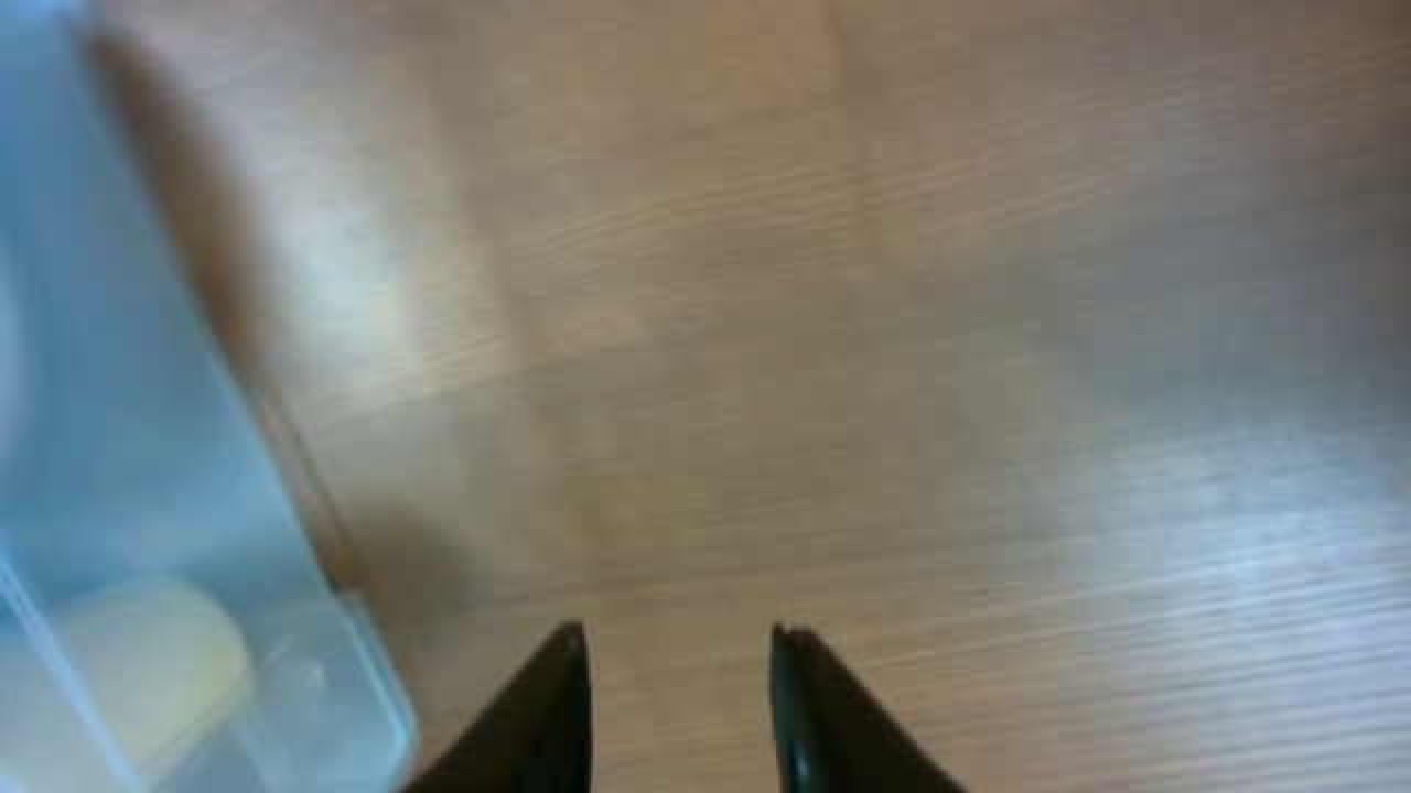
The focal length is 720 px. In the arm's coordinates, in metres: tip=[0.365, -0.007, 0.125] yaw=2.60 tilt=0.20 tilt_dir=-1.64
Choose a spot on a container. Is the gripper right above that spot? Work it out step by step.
Container: at (144, 498)
Where the gripper would land: (741, 401)
Gap right in the picture: about -0.218 m
Gap up in the picture: about -0.046 m
Picture right, in the arm's axes = (cos(yaw), sin(yaw)) = (cos(2.60), sin(2.60)) = (-0.857, 0.516)
Picture up, in the arm's axes = (-sin(yaw), cos(yaw)) = (-0.516, -0.857)
Move = gap right * picture right + gap up * picture up = -0.218 * (-0.857, 0.516) + (-0.046) * (-0.516, -0.857) = (0.211, -0.073) m
Goal = tip + move = (0.365, -0.007) + (0.211, -0.073) = (0.576, -0.080) m
Distance to move = sqrt(0.211^2 + (-0.073)^2) = 0.223 m
Lined up (within 0.02 m)? 0.223 >= 0.02, so no
